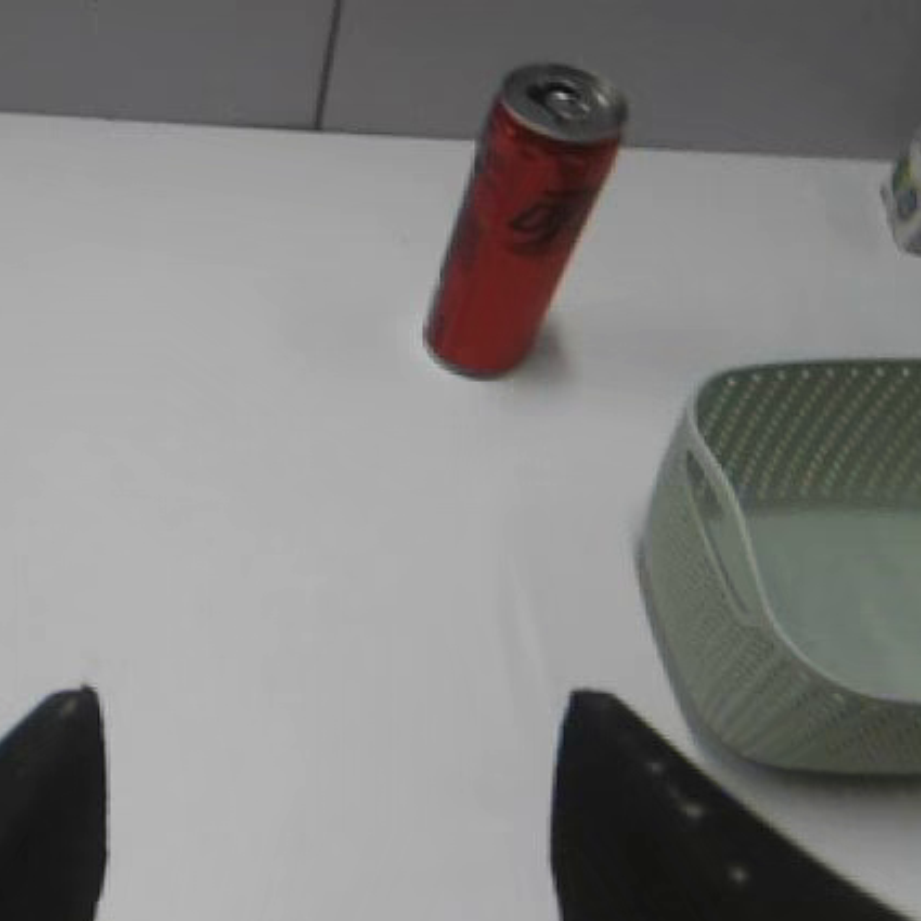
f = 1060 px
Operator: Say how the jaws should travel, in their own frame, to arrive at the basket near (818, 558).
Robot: right: 22.1 cm / down: 12.3 cm / forward: 33.6 cm
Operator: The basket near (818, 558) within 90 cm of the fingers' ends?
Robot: yes
